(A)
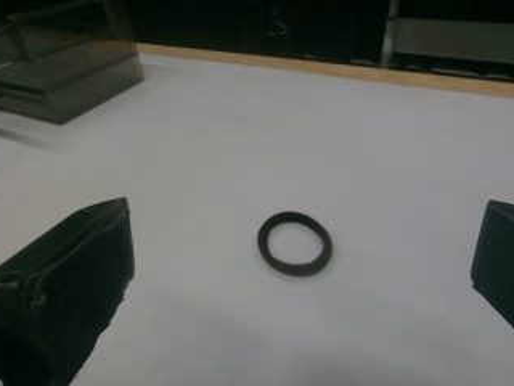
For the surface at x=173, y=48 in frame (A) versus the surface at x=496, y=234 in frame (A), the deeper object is the surface at x=173, y=48 in frame (A).
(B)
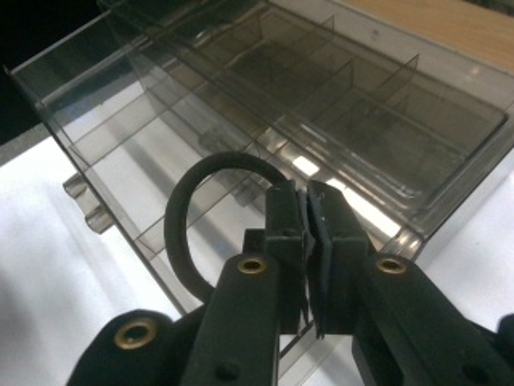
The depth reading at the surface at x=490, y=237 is 8.0 inches.
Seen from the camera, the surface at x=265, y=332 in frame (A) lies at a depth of 7.0 inches.
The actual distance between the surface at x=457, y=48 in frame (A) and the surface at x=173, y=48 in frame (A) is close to 56.4 inches.
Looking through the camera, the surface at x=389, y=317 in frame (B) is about 2.3 inches away.
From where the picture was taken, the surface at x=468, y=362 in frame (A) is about 6.3 inches away.
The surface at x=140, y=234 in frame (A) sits 9.4 inches from the camera.
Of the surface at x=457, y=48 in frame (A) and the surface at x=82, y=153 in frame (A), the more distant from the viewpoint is the surface at x=457, y=48 in frame (A).
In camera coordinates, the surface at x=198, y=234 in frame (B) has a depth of 9.4 inches.
